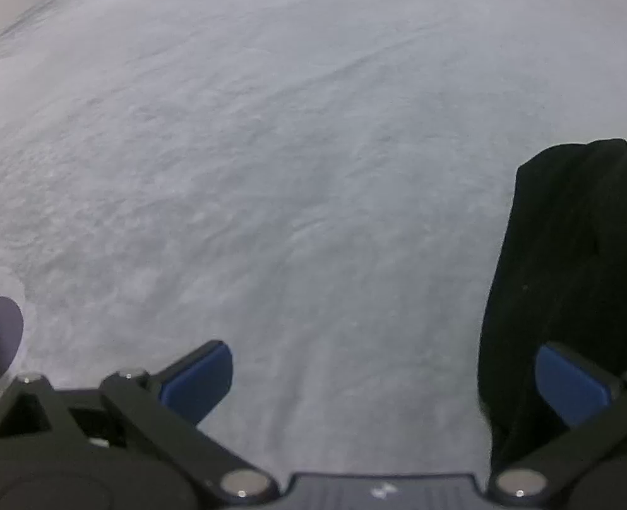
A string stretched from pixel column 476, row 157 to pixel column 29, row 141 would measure 46.8 centimetres.
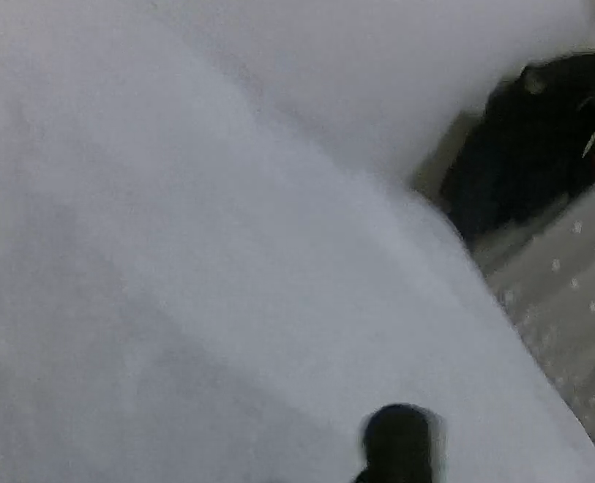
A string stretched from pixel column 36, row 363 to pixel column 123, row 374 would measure 3.5 centimetres.
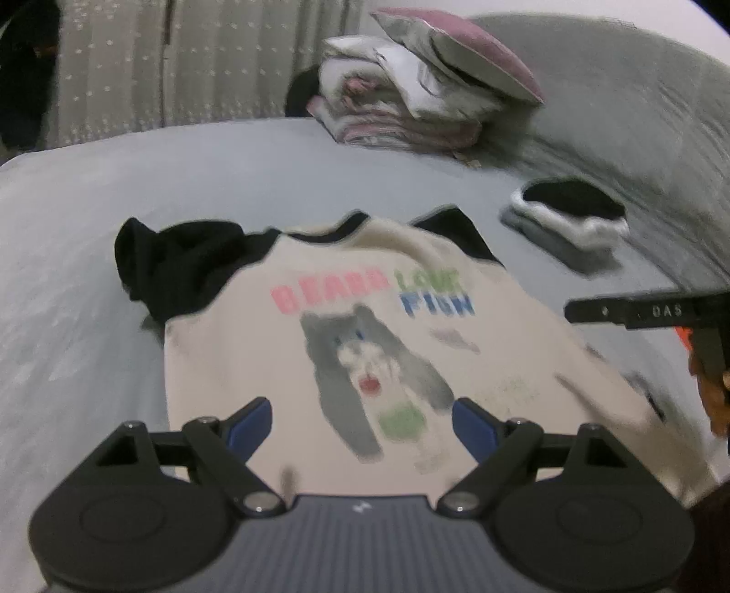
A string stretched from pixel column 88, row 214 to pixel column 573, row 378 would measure 68.9 centimetres.
